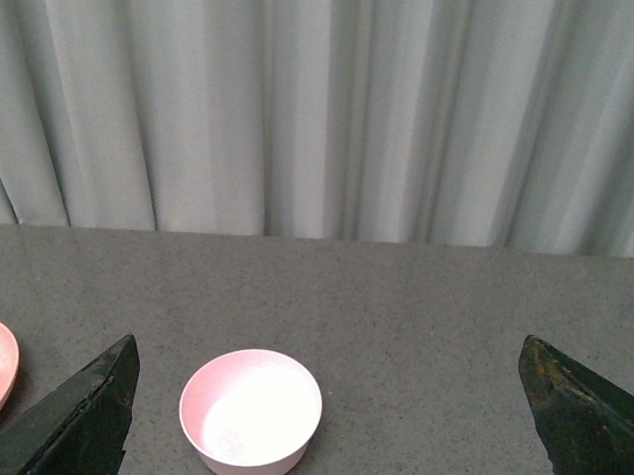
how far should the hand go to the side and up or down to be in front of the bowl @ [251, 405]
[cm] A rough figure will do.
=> left by 4 centimeters, down by 29 centimeters
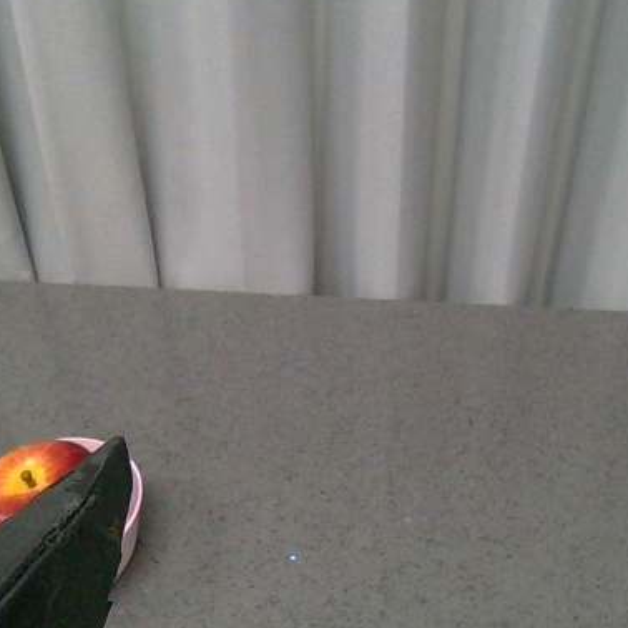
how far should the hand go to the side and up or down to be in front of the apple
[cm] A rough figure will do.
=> left by 19 centimeters, down by 22 centimeters
